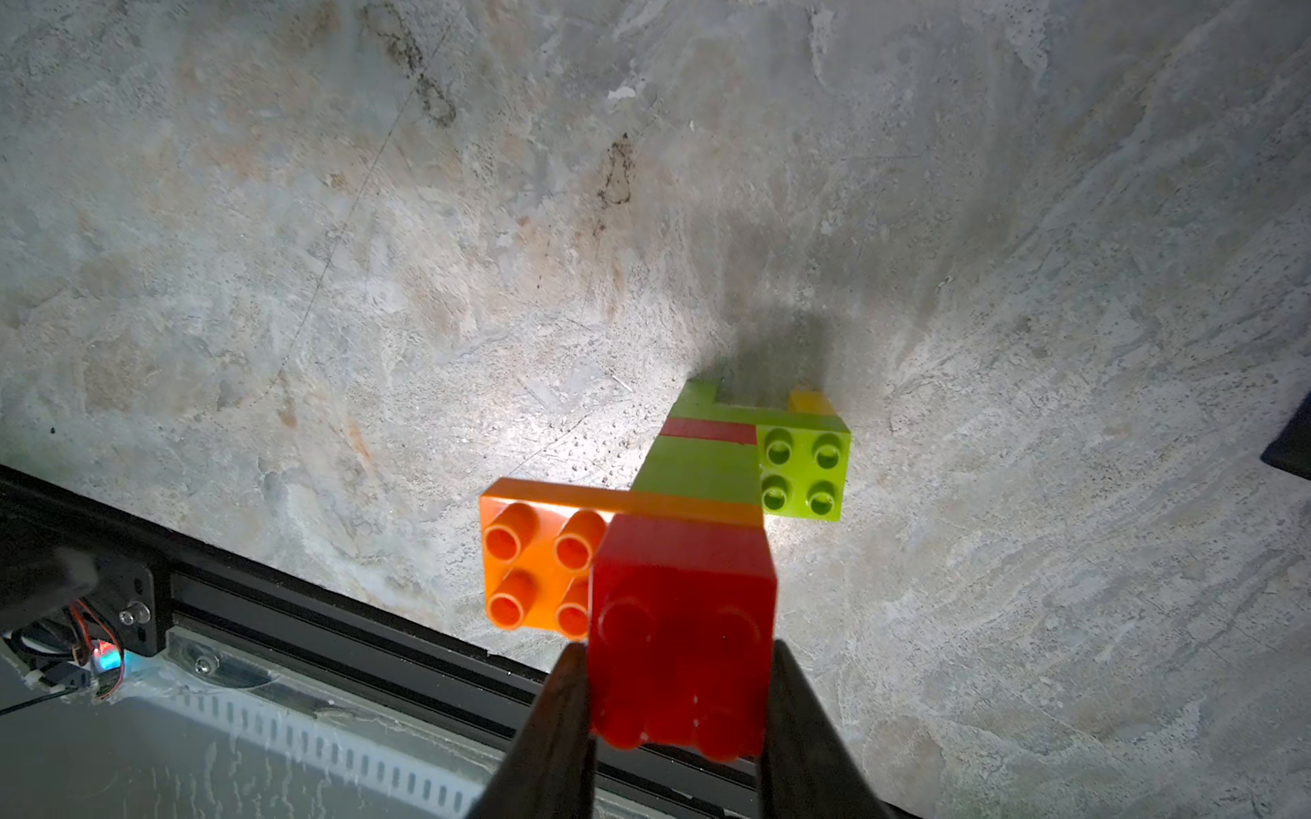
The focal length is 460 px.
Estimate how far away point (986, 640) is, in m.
0.24
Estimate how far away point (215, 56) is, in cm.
20.8
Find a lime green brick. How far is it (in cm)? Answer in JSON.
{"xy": [689, 467], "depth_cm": 13.4}
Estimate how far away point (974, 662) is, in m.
0.24
